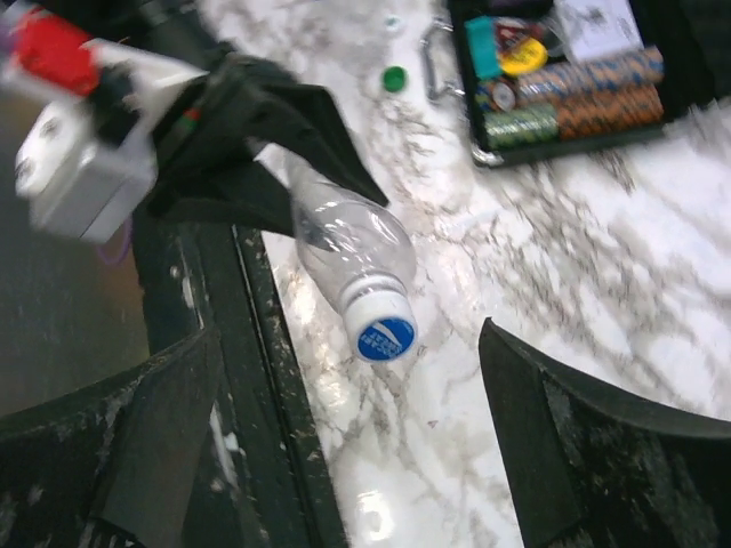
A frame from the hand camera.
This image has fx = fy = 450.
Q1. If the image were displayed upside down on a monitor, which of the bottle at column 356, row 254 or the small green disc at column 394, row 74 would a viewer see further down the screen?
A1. the small green disc

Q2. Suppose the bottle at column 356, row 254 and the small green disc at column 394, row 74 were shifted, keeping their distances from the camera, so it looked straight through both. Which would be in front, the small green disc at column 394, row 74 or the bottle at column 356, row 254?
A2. the bottle

